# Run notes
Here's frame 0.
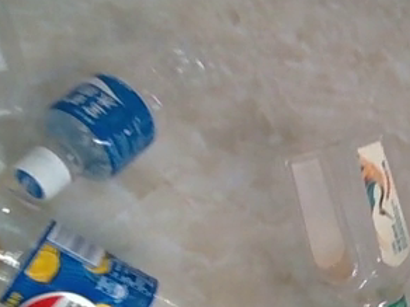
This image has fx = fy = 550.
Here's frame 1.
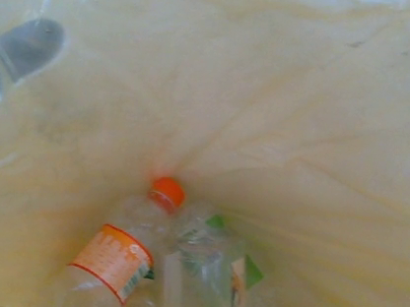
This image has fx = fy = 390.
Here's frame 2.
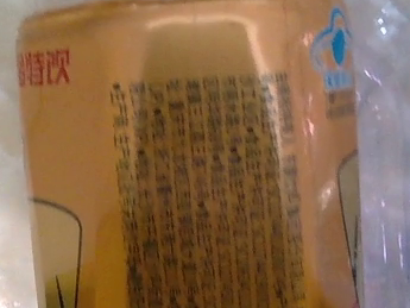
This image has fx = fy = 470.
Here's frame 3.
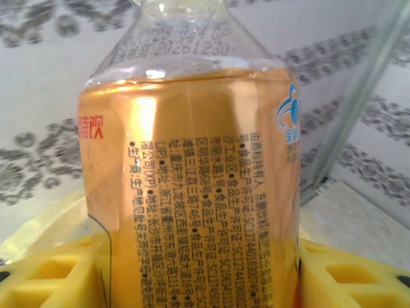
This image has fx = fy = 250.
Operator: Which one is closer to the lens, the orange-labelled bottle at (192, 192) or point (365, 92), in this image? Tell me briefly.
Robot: It looks like the orange-labelled bottle at (192, 192) is nearer.
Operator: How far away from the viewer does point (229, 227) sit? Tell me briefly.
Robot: Looks like 2.3 inches.
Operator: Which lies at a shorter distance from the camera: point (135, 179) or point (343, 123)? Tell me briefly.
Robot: Point (135, 179).
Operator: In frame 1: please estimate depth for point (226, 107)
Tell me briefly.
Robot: It's about 9.4 inches away.
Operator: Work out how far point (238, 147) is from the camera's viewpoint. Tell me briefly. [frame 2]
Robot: I'd estimate 2.8 inches.
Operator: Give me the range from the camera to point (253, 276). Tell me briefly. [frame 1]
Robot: It's about 12.7 inches away.
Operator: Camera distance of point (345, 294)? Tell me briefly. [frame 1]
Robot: Its depth is about 10.2 inches.
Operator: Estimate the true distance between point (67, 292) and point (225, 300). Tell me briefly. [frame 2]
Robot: It's about 1.1 inches.
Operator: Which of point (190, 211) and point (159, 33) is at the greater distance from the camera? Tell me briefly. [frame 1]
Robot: It's point (190, 211).
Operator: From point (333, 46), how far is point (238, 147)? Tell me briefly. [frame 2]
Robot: They're about 0.9 inches apart.
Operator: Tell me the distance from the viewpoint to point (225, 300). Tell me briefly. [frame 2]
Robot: The camera is 2.9 inches from point (225, 300).
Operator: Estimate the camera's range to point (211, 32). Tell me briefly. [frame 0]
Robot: Point (211, 32) sits about 20.9 inches away.
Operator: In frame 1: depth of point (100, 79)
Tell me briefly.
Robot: Its depth is about 8.0 inches.
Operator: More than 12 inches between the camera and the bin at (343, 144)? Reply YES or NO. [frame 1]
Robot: NO
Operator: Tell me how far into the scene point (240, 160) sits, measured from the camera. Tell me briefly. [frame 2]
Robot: It's roughly 2.8 inches from the lens.
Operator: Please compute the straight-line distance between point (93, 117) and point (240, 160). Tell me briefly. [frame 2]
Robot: Just about 0.9 inches.
